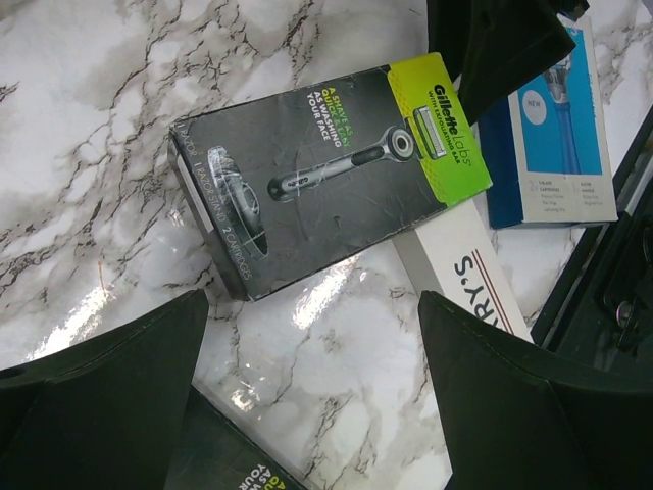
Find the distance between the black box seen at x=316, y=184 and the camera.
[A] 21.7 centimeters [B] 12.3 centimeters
[A]
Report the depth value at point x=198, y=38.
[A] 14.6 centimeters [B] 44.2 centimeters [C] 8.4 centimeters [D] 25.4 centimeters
[D]
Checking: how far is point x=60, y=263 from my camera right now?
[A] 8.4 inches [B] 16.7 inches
[A]
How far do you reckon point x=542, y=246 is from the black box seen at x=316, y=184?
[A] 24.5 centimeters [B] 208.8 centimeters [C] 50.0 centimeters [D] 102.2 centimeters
[A]
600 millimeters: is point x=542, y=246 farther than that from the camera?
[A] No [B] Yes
[A]
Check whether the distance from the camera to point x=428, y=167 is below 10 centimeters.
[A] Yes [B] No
[B]
